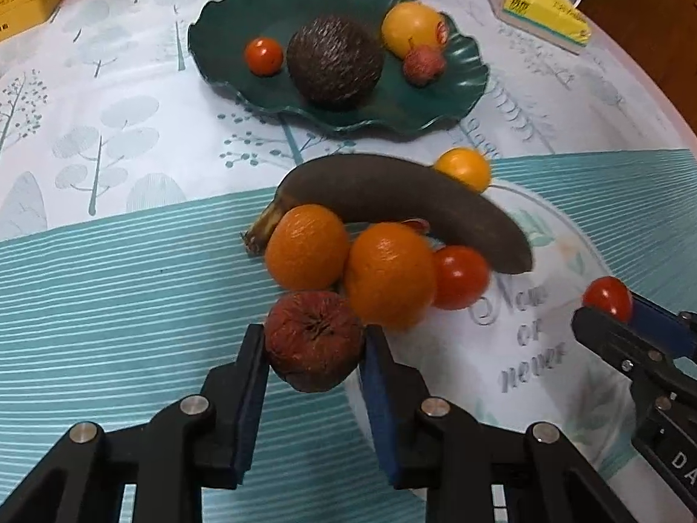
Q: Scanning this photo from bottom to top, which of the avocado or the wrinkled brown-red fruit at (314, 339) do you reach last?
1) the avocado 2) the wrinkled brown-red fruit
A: 1
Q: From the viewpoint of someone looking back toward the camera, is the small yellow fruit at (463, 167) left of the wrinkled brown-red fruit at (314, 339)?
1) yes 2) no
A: 1
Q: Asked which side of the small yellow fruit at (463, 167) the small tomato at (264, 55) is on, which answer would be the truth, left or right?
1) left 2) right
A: 1
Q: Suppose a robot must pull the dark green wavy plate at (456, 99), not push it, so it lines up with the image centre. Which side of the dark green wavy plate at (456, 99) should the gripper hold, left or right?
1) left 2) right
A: 1
